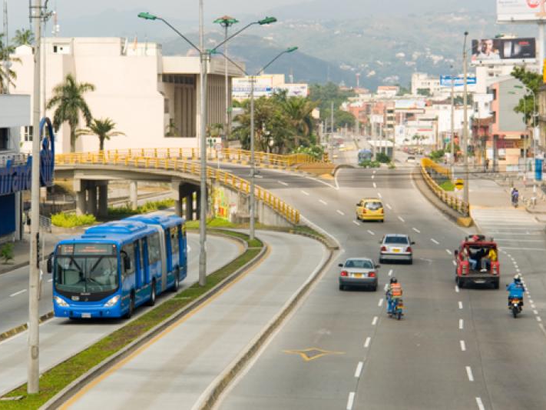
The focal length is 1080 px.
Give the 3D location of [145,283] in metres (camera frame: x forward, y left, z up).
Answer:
(41.10, 4.87, -2.99)

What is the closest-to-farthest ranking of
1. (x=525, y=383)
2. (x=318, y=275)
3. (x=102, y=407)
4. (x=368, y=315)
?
1. (x=102, y=407)
2. (x=525, y=383)
3. (x=368, y=315)
4. (x=318, y=275)

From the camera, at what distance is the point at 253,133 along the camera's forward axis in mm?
70677

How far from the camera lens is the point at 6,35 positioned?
68991 mm

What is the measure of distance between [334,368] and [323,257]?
33.3m

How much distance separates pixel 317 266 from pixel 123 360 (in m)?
28.8

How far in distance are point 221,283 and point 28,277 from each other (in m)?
11.5

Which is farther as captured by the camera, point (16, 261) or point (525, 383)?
point (16, 261)

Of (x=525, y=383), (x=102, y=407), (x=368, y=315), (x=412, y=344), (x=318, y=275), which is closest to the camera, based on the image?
(x=102, y=407)

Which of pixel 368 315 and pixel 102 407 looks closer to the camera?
pixel 102 407

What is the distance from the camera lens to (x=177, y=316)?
125ft

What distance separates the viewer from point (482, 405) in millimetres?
25090

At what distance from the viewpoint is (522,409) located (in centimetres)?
2473

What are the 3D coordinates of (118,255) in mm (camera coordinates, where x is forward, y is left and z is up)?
(37096, 5326, -1749)

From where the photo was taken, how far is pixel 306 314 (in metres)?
40.7

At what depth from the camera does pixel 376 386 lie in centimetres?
2703

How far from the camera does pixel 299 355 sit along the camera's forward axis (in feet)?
104

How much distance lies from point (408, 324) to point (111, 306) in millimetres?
10501

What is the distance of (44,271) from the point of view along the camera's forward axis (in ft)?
189

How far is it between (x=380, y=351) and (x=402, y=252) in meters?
26.5

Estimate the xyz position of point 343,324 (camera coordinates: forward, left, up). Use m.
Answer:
(38.13, -2.50, -4.21)

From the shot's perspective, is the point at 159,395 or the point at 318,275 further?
the point at 318,275

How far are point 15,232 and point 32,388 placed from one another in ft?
166
